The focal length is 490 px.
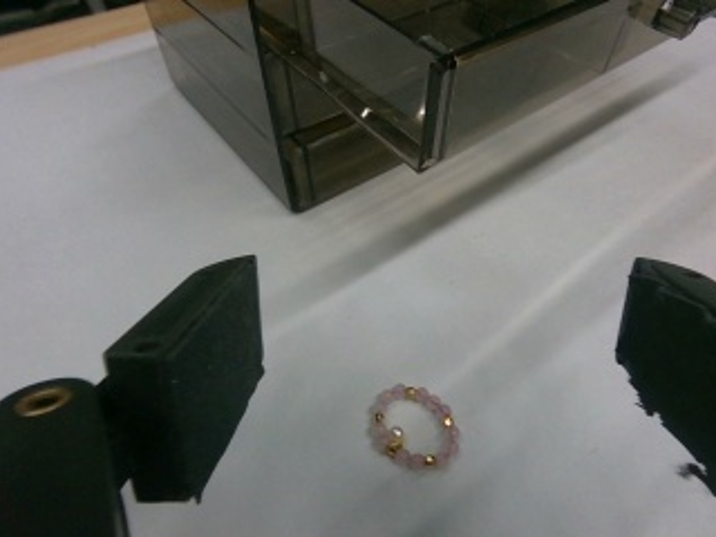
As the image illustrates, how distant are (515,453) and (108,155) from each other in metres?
0.23

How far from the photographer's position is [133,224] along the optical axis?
0.21m

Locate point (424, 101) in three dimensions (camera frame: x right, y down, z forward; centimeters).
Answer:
(1.6, -3.9, 11.2)

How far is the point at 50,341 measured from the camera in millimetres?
180

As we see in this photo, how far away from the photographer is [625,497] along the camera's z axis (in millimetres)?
136

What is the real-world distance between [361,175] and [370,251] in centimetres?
4.1

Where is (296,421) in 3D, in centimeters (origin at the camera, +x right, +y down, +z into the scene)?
(-1.9, 4.9, 15.6)

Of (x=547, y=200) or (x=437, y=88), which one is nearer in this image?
(x=437, y=88)

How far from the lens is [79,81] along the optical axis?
28.9 centimetres

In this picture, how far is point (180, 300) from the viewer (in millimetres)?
83

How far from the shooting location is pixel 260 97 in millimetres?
173

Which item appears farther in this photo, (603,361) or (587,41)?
(603,361)

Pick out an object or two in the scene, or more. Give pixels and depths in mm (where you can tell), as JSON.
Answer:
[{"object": "bench", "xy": [57, 211], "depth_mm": 222}, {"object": "pink bead ring", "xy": [415, 428]}]

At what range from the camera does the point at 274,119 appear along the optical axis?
177mm

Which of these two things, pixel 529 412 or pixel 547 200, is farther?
pixel 547 200

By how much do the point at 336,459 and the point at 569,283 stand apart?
110mm

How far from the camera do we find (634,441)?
0.477 feet

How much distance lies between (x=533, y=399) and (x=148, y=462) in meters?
0.12
